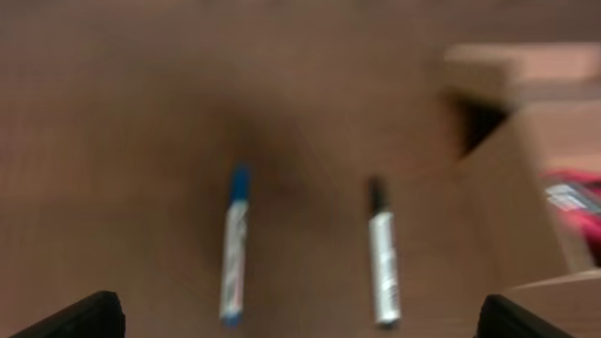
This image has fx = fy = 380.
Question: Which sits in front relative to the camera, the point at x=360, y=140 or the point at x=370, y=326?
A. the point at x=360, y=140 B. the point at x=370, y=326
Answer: B

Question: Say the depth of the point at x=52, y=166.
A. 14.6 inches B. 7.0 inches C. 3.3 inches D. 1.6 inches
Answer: A

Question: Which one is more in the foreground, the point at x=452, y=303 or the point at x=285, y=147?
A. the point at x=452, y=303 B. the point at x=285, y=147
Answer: A

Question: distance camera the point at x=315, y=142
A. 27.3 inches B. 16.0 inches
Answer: B

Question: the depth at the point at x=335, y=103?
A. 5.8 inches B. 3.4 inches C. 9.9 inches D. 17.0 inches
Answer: D

